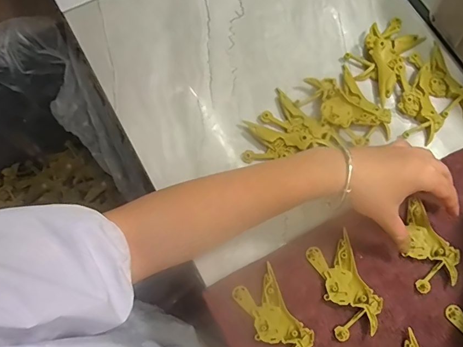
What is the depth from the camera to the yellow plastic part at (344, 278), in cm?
38.7
